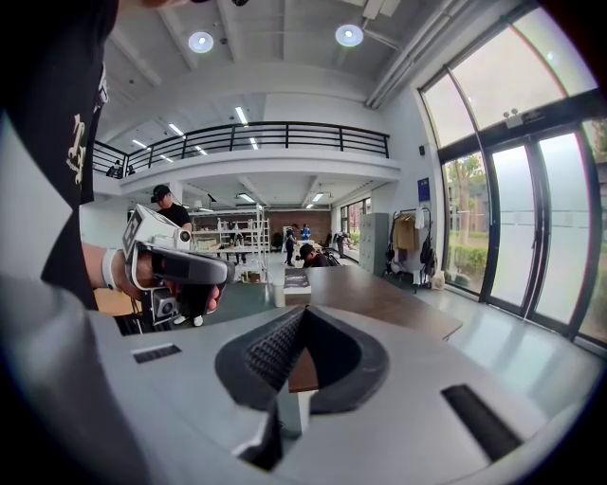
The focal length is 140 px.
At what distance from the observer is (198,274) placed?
0.385 feet

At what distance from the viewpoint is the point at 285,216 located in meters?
5.831

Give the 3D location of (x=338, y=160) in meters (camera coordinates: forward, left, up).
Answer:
(2.807, -0.712, 1.653)

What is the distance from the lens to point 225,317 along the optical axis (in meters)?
1.752

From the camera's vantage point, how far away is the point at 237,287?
9.349 feet

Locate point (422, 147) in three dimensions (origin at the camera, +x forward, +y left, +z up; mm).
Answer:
(2124, -2387, 1838)

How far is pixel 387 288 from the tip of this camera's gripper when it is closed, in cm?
104.1

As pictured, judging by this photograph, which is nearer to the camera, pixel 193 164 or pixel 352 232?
pixel 193 164

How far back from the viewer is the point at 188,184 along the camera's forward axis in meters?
3.612

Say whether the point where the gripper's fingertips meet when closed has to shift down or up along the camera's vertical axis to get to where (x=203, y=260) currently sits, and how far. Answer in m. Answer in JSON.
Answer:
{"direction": "up", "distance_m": 0.031}

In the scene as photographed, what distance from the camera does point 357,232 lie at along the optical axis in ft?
17.945

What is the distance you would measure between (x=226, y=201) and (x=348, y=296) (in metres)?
6.108

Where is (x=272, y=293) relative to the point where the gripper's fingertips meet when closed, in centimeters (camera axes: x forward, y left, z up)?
(251.8, 61.2, -102.0)

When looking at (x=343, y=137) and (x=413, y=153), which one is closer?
(x=413, y=153)

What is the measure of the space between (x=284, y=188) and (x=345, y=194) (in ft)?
7.946

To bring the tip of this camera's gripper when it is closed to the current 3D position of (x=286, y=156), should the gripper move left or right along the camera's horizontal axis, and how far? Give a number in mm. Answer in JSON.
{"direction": "left", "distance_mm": 358}

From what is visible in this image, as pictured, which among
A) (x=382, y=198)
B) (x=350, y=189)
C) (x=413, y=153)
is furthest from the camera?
(x=350, y=189)

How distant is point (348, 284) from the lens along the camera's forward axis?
1030mm

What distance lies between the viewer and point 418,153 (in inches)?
90.32

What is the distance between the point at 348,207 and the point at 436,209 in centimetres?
362.0

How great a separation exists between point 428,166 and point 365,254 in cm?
282.1

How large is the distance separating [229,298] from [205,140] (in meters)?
3.724

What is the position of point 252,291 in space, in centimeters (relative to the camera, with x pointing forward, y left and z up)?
(269.5, 104.8, -108.3)

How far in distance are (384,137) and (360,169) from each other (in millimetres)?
1495

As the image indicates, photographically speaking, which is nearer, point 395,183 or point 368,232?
point 395,183

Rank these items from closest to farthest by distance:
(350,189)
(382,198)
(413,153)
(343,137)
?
(413,153)
(343,137)
(382,198)
(350,189)

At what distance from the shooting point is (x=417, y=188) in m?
2.483
